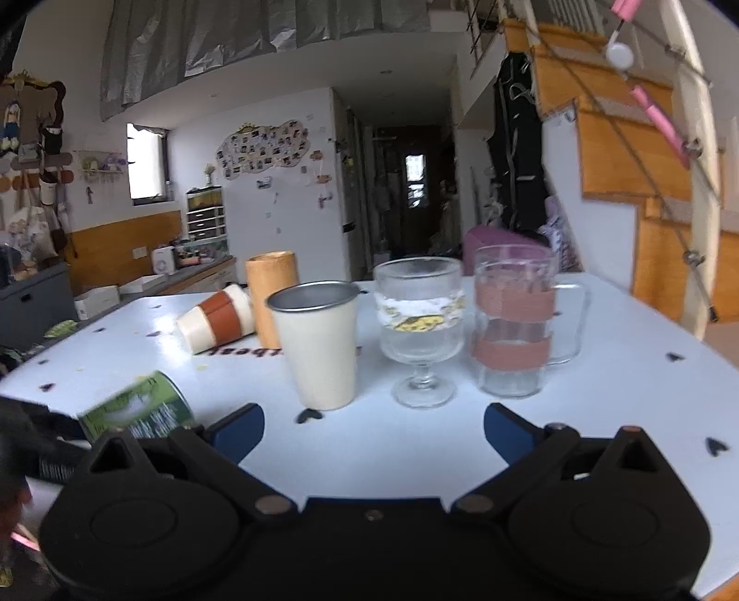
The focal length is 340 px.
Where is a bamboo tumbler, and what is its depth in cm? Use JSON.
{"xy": [273, 272], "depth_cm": 40.2}
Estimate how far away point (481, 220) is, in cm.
260.1
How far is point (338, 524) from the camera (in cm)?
5.1
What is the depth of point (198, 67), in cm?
155.9
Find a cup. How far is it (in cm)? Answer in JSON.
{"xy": [314, 315], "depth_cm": 25.8}
